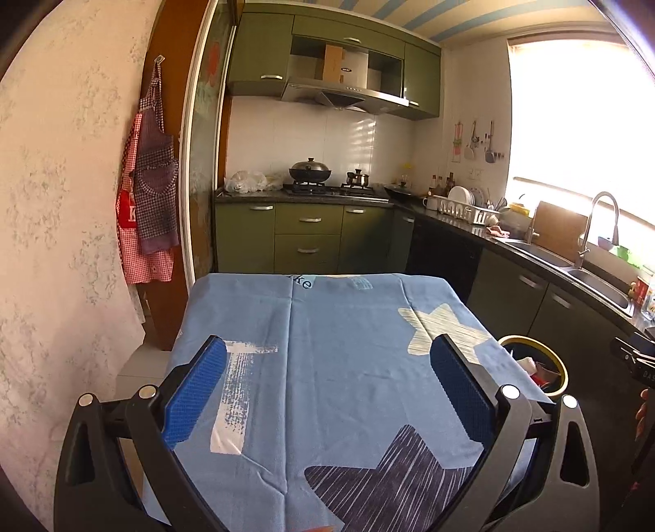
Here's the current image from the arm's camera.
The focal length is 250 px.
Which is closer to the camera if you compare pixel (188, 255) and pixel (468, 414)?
pixel (468, 414)
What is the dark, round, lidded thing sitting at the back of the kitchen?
A cooking pot
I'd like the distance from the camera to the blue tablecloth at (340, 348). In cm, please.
40.2cm
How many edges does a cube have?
Twelve
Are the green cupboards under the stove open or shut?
The green cupboards under the stove are shut.
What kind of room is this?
A kitchen
